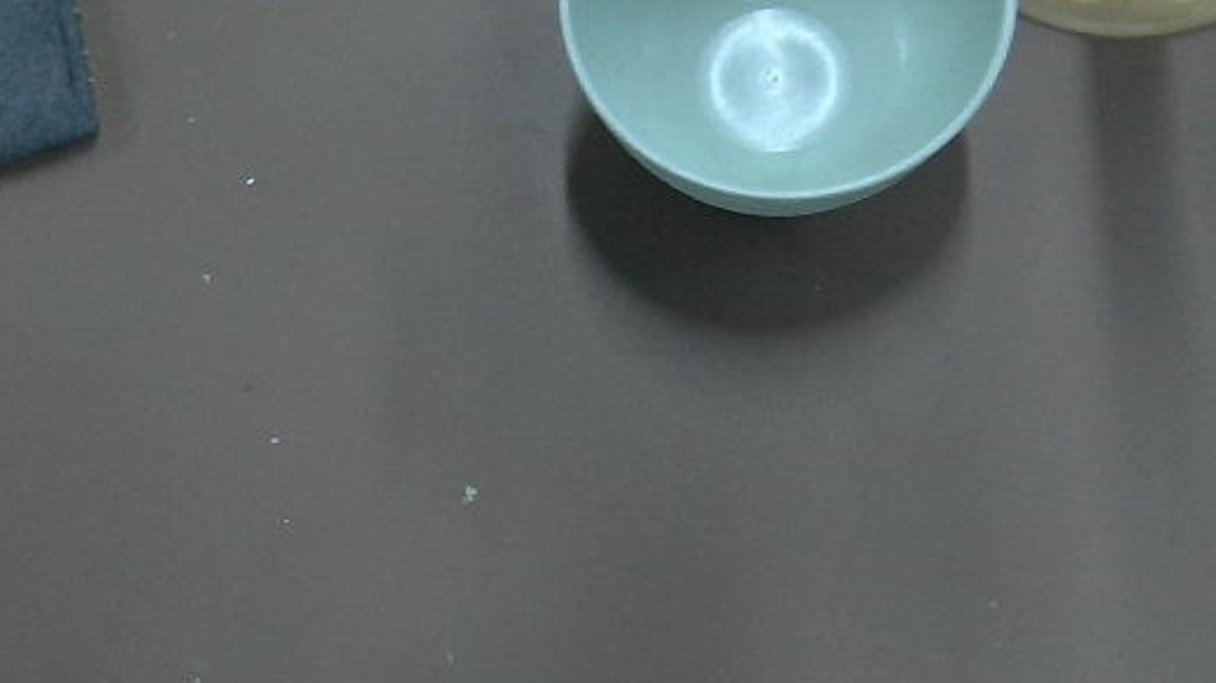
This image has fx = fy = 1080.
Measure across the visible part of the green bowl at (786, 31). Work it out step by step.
True size ≈ 13.0 cm
Edge pixels: (564, 40), (1009, 40)
Apparent size = 1009 - 564 = 445 px
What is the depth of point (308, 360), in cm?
36.8
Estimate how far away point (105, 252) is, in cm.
38.1
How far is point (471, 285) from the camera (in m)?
0.369
